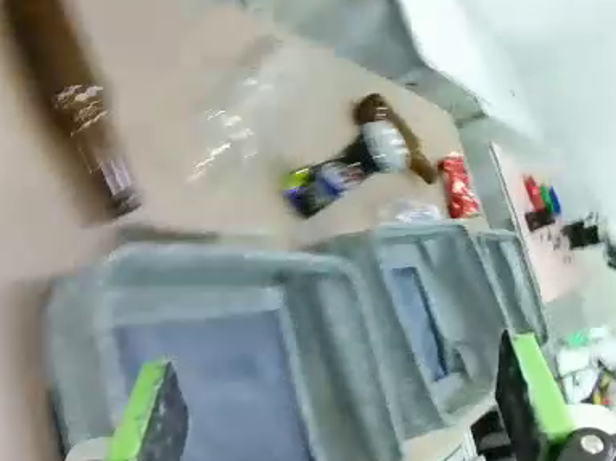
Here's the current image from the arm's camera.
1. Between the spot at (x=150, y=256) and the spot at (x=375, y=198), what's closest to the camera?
The spot at (x=150, y=256).
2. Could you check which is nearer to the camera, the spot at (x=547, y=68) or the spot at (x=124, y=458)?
The spot at (x=124, y=458).
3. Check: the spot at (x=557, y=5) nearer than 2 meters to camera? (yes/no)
No.
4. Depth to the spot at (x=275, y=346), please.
Roughly 0.523 meters.
